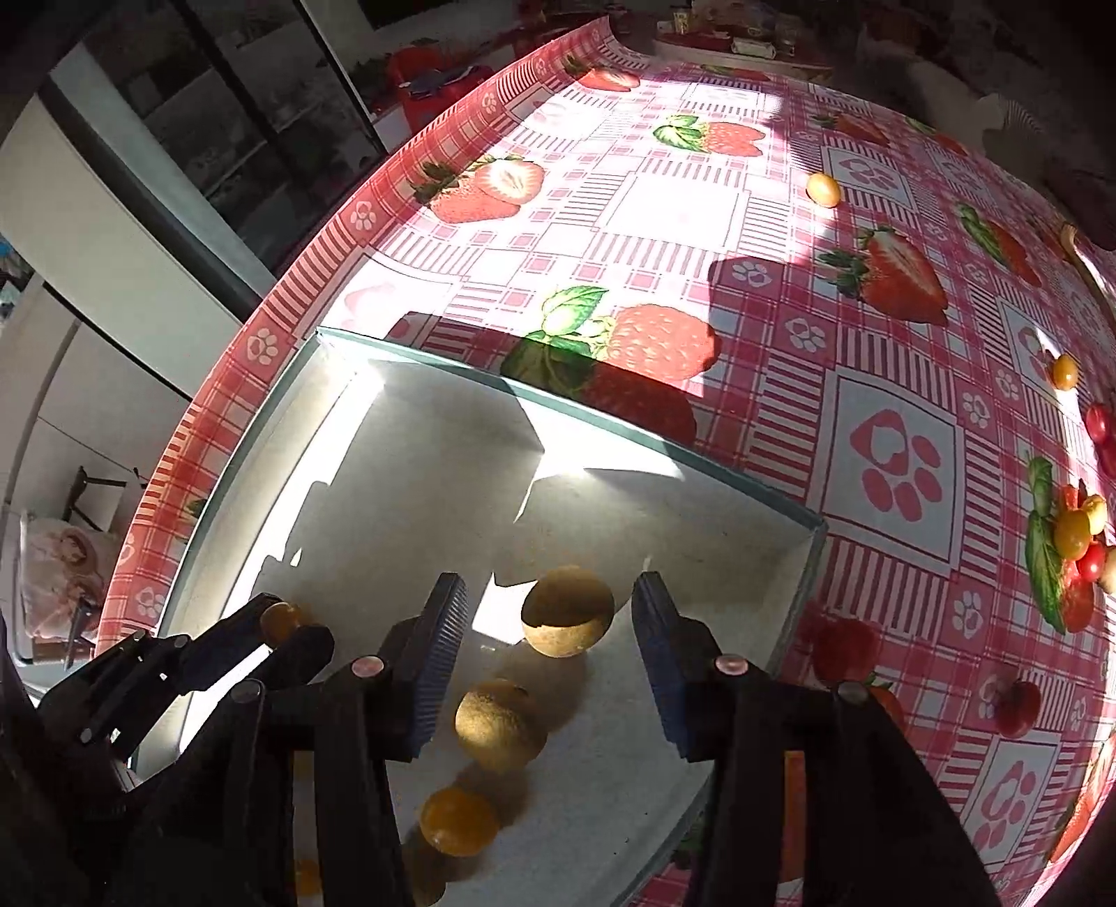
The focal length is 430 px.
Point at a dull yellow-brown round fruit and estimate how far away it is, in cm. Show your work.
Position in the image: (567, 609)
Opposite edges: (538, 651), (595, 574)
Apparent size = √((595 - 538)² + (651 - 574)²) = 96 px
Physical size ≈ 2.7 cm
Distance = focal length × physical size / apparent size = 430 × 2.7 / 96 = 12.1 cm
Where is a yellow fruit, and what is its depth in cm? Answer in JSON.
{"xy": [459, 823], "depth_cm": 9.4}
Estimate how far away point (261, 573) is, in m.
0.165
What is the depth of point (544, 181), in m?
0.234
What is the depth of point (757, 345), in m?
0.156
